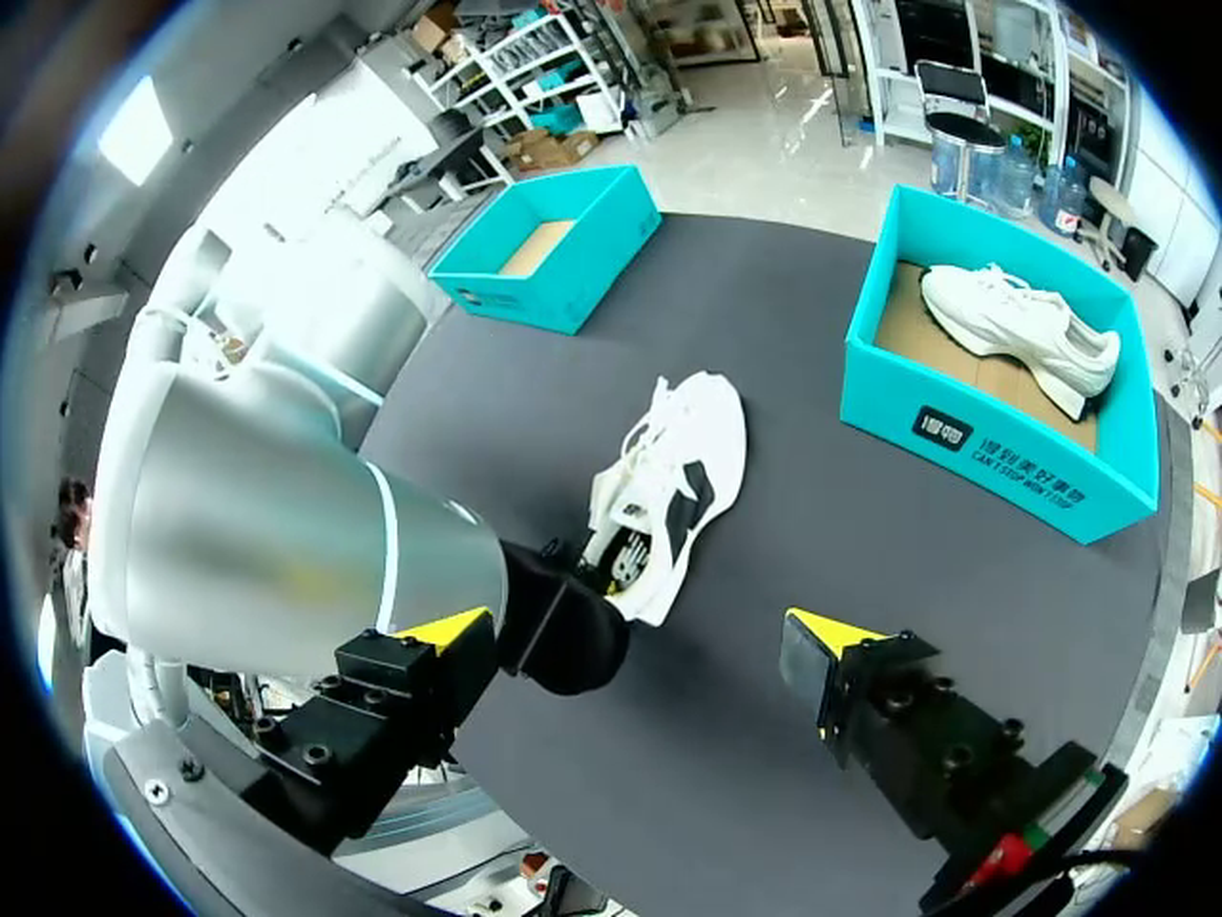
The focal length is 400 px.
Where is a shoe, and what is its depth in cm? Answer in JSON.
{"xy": [676, 476], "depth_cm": 38.6}
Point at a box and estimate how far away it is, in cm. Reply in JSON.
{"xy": [974, 419], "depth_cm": 25.3}
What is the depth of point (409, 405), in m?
0.762
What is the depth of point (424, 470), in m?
0.659
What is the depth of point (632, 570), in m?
0.403
